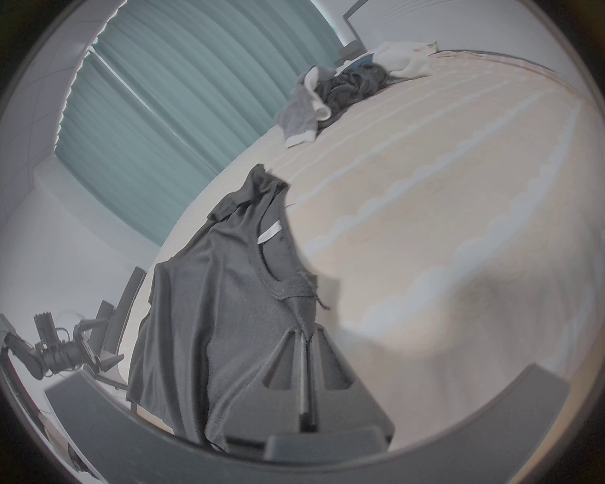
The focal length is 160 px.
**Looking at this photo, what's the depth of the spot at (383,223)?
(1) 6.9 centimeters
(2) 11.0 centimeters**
2

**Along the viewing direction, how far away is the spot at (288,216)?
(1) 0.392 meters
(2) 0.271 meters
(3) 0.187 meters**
3

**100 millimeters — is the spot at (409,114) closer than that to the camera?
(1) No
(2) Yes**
1

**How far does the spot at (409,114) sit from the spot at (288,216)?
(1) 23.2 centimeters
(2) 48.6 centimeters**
1

